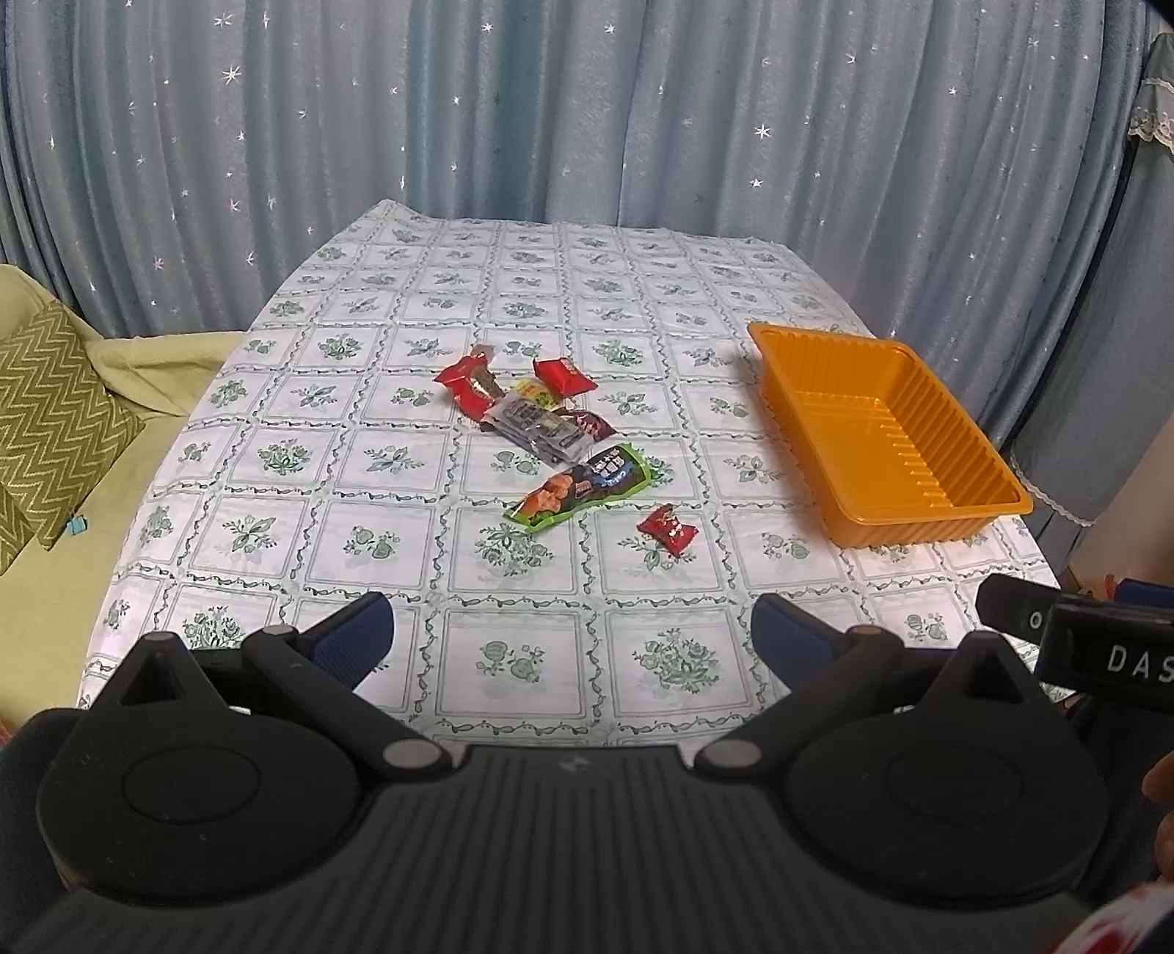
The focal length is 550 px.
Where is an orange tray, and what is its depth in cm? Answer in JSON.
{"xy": [899, 465], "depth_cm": 48.7}
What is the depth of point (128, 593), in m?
0.305
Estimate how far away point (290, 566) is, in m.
0.349
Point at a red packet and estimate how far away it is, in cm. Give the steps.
Location: (662, 525)
Opposite edges: (651, 514), (689, 543)
Size in the image = √((689 - 651)² + (543 - 514)²) = 48 px
True size ≈ 3.5 cm
Depth = focal length · true size / size in the image = 550 · 3.5 / 48 = 40.1 cm
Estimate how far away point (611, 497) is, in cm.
42.2
